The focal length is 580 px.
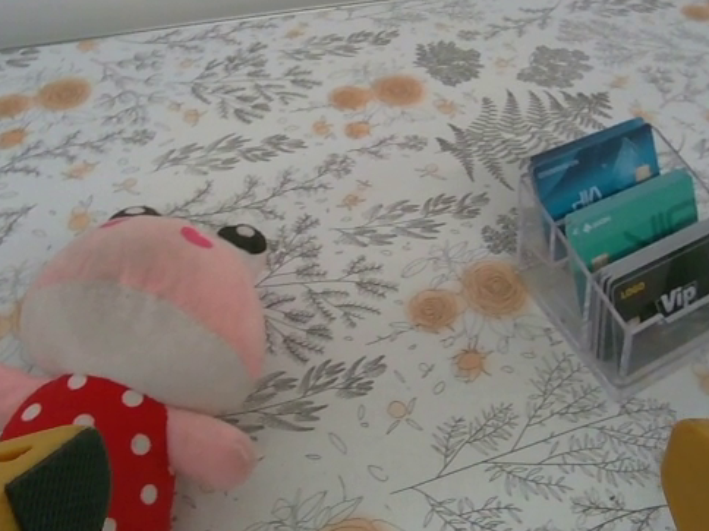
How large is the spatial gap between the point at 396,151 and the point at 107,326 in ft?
0.800

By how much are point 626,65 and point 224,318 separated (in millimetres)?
415

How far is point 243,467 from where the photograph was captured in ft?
0.794

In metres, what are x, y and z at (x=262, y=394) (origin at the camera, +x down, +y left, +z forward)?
(0.068, 0.048, 0.311)

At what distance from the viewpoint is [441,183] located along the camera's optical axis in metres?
0.399

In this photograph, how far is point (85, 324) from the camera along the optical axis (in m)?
0.245

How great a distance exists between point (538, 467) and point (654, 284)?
0.112 m

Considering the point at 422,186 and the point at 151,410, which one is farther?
the point at 422,186

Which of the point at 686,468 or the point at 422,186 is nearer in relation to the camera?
the point at 686,468

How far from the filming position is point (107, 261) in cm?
25.1

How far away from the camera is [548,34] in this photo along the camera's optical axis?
1.659 feet

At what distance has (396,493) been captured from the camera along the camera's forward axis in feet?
0.923

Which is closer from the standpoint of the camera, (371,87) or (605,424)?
(605,424)

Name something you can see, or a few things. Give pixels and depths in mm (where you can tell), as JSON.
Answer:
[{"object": "pink plush", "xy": [144, 325], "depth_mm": 246}, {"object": "clear plastic box", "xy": [686, 334]}]

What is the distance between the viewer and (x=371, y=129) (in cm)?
42.9

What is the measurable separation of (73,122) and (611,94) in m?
0.423

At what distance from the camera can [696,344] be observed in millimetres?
315

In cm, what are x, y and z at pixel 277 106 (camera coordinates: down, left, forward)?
(-12.4, 6.0, 44.5)
